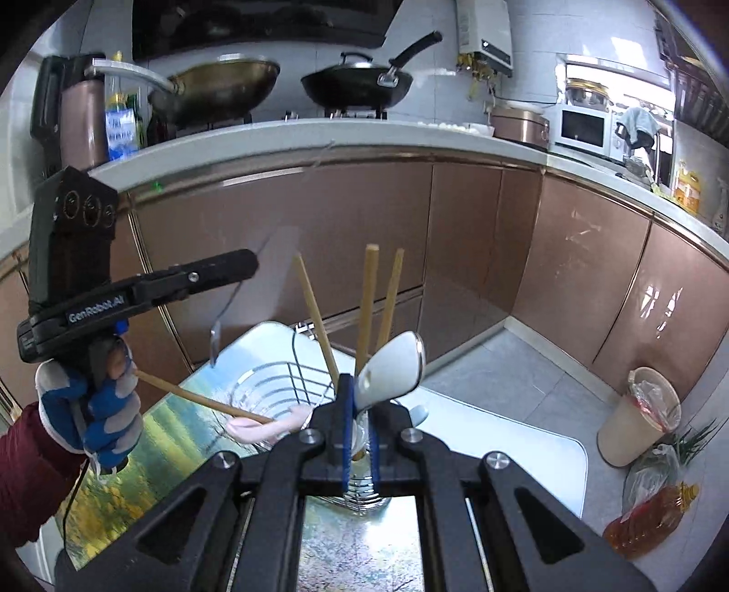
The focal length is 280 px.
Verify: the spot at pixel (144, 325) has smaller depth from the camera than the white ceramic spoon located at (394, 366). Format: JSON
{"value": false}
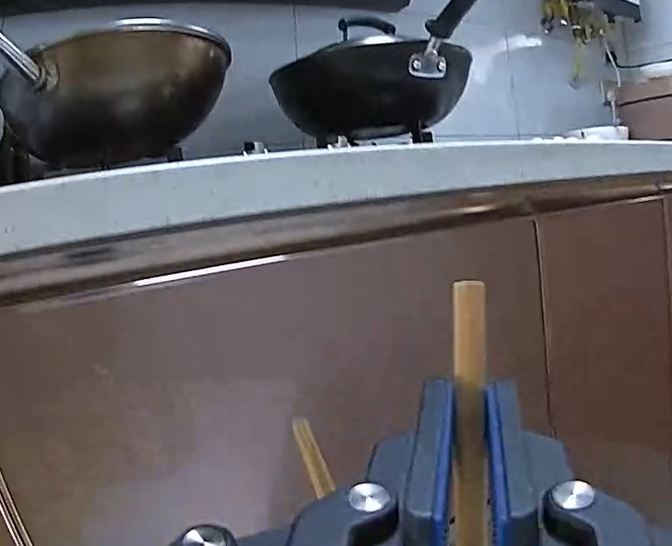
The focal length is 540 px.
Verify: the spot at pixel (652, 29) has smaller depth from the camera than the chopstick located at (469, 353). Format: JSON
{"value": false}
